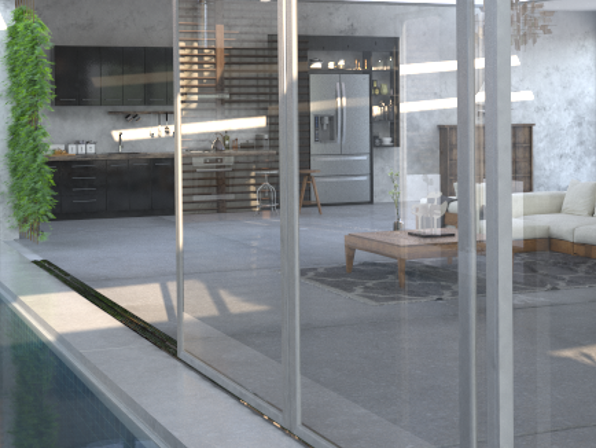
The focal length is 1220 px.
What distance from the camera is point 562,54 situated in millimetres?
3457

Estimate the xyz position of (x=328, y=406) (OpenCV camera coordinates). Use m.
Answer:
(0.13, 0.74, 5.05)

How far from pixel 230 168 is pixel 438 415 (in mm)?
2368

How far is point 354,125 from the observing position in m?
4.67

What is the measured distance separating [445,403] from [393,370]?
0.40 metres

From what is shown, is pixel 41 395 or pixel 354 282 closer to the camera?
pixel 354 282

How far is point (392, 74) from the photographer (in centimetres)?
434

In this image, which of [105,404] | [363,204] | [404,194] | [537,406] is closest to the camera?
[537,406]

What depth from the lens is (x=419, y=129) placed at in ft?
13.6

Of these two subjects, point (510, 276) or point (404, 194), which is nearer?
point (510, 276)

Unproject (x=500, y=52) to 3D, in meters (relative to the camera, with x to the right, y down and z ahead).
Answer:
(0.61, -0.52, 3.63)

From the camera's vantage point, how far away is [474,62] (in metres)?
3.77

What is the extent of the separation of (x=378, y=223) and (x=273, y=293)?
122 cm

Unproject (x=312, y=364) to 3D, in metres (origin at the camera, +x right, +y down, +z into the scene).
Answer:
(0.06, 0.59, 5.20)

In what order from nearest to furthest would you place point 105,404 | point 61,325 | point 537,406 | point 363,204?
point 537,406 → point 363,204 → point 105,404 → point 61,325

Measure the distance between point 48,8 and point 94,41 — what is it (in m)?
0.74

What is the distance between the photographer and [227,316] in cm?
629

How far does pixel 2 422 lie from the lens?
6.08 m

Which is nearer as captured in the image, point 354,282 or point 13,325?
point 354,282

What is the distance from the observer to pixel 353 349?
479cm

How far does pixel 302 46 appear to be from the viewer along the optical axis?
5144 millimetres

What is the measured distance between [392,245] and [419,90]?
0.60m

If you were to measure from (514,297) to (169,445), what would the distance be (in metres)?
2.30
